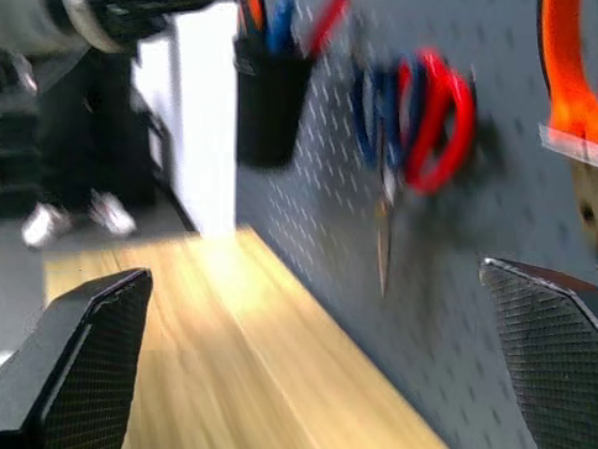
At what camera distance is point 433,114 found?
30.7 cm

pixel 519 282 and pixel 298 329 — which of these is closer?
pixel 519 282

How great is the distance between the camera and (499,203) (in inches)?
12.53

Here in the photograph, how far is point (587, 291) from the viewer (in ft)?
0.256

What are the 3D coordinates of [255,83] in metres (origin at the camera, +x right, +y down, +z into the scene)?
(-0.037, -0.118, 0.414)

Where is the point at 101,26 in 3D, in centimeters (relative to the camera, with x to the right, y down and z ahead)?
(-13.4, -13.5, 33.1)

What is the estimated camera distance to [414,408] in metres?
0.461

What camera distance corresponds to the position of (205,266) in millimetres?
634

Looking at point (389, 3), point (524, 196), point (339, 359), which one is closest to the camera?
point (524, 196)

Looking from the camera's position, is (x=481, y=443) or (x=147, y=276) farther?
(x=481, y=443)

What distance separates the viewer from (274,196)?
67.5 cm

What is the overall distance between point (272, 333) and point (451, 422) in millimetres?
196

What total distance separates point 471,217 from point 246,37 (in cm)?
24.8

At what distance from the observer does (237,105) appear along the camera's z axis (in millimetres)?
442

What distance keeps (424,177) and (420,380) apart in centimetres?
21.2

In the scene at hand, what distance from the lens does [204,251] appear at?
0.669 m

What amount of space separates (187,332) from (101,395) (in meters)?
0.459
